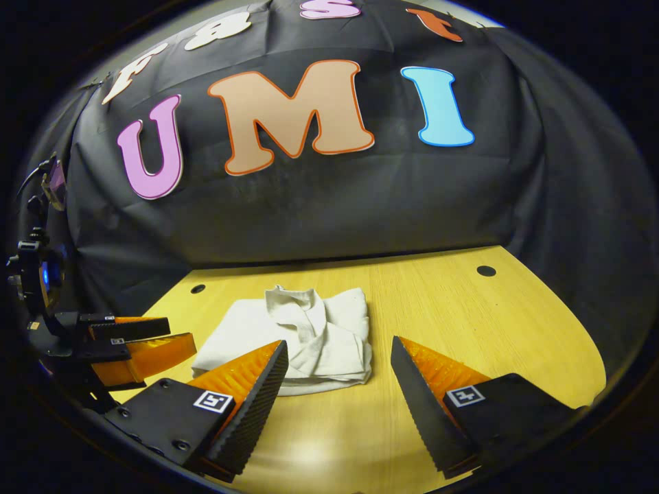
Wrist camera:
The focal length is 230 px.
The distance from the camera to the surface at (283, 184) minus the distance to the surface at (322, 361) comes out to 8.9 inches.
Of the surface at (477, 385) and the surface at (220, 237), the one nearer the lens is the surface at (477, 385).
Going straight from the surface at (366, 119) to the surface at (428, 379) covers 21.2 inches.
